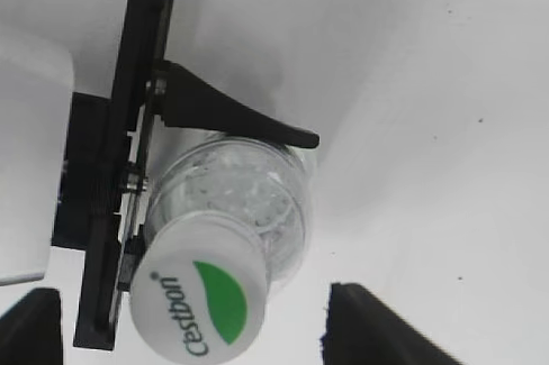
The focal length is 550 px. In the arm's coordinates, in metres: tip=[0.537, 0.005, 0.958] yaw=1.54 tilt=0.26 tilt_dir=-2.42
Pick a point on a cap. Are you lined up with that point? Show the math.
Cap: at (200, 301)
Where the gripper would land: (199, 315)
Offset right in the image ≈ 0.000 m
Offset up in the image ≈ 0.003 m
Image right, in the arm's axes = (cos(yaw), sin(yaw)) = (cos(1.54), sin(1.54)) = (0.031, 1.000)
Image up, in the arm's axes = (-sin(yaw), cos(yaw)) = (-1.000, 0.031)
Move = offset right * image right + offset up * image up = 0.000 * (0.031, 1.000) + 0.003 * (-1.000, 0.031) = (-0.003, 0.000) m
New position = tip + move = (0.537, 0.005) + (-0.003, 0.000) = (0.534, 0.005) m
Length of the move = sqrt((-0.003)^2 + 0.000^2) = 0.003 m
Lined up (within 0.02 m)? 0.003 < 0.02, so yes
